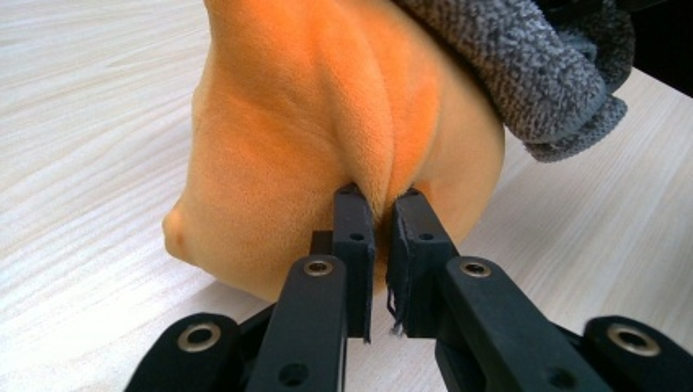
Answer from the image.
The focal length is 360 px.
Let me know the depth of the orange cloth @ (327, 138). Roughly is fine.
Close to 9 centimetres.
If you stretched a string from the orange cloth @ (327, 138) straight to the grey cloth @ (530, 67), how long would it be? Roughly is fine.
Roughly 8 centimetres in a straight line.
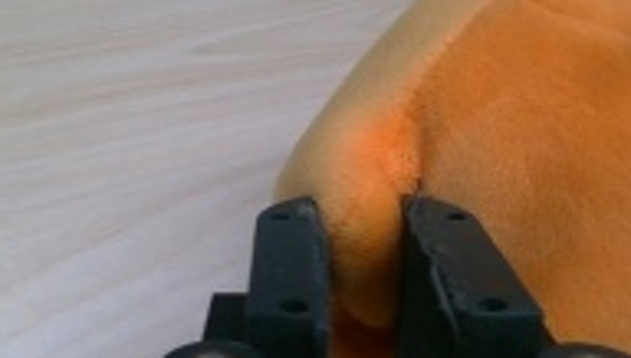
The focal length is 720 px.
Let me know the depth of the spot at pixel (461, 316). Roughly is fine.
Close to 8 centimetres.
If you stretched a string from the spot at pixel (461, 316) straight to the spot at pixel (415, 146), how long would it be? Roughly is fine.
Roughly 5 centimetres in a straight line.
